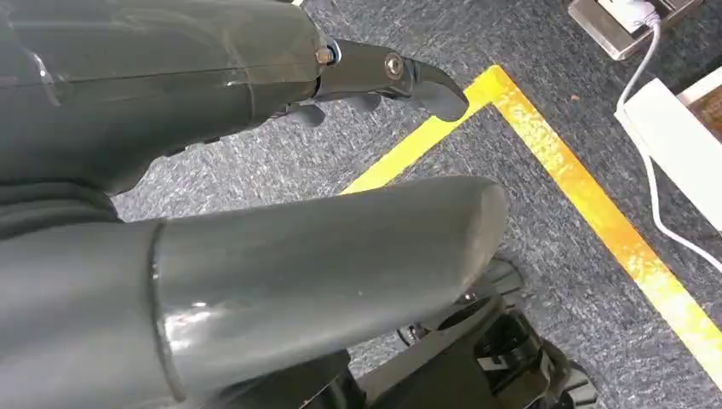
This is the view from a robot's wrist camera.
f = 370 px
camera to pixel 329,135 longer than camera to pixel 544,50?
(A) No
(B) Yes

B

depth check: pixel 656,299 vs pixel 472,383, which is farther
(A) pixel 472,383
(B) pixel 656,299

B

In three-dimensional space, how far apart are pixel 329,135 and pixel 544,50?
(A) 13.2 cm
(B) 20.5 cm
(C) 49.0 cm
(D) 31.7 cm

C

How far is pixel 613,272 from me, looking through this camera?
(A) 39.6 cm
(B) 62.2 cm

B

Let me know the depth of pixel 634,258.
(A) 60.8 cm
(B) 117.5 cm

A

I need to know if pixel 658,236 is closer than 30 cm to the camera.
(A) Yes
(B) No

B

